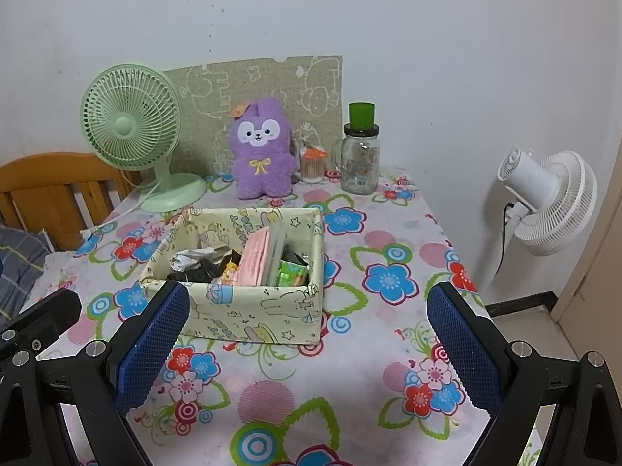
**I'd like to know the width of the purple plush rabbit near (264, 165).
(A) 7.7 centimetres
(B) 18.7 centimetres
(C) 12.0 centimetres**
C

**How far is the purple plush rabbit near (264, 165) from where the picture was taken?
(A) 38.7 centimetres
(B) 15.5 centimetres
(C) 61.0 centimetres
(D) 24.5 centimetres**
C

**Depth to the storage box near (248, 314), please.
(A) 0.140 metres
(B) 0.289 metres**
B

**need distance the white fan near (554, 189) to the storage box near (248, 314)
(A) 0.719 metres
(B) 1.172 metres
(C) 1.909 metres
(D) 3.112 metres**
A

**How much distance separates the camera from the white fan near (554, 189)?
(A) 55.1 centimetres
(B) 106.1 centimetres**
A

